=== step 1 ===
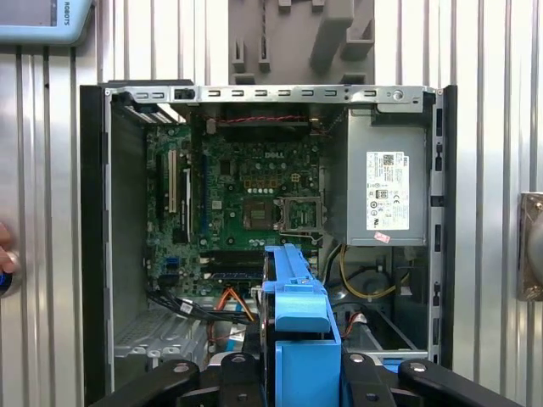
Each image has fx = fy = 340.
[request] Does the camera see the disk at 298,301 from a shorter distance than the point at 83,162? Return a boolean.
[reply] true
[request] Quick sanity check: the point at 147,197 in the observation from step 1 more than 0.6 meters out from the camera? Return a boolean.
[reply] false
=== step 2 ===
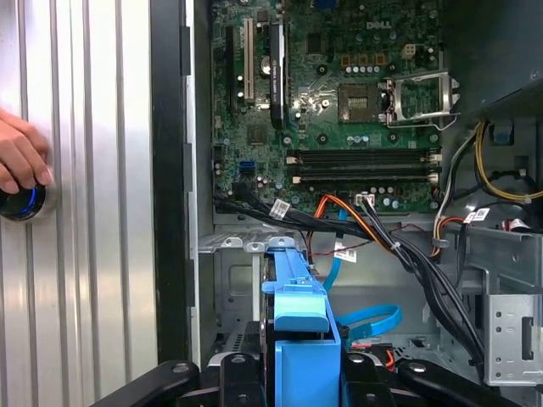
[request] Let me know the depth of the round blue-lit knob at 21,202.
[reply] roughly 0.365 meters
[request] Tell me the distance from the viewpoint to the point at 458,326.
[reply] roughly 0.256 meters
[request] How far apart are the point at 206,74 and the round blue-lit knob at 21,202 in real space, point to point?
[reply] roughly 0.246 meters
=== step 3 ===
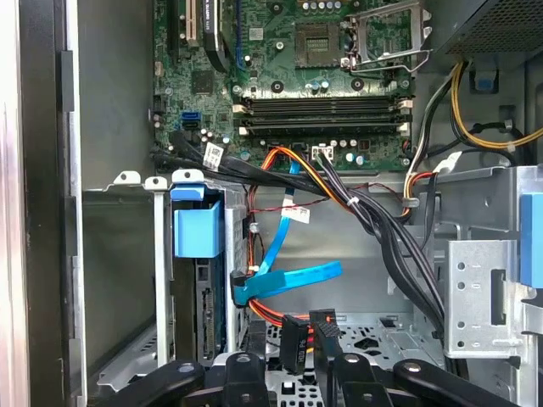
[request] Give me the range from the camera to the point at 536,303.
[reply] roughly 0.166 meters
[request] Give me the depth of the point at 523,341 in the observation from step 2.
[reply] roughly 0.218 meters
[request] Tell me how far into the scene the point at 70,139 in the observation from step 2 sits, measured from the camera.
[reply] roughly 0.401 meters
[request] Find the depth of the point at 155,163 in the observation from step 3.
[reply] roughly 0.318 meters
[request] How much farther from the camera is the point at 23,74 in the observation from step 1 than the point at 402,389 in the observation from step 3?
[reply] 0.385 meters
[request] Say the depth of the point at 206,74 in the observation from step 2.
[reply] roughly 0.346 meters
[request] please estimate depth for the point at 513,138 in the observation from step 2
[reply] roughly 0.361 meters
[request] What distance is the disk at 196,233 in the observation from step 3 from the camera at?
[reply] roughly 0.183 meters
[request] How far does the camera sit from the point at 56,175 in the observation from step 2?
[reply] roughly 0.403 meters
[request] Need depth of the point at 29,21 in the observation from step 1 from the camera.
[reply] roughly 0.458 meters
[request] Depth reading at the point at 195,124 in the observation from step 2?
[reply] roughly 0.223 meters
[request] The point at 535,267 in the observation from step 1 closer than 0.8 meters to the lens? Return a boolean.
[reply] true
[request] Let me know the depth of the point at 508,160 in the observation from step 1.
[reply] roughly 0.492 meters
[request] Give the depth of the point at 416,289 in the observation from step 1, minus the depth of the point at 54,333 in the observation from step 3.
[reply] 0.164 meters
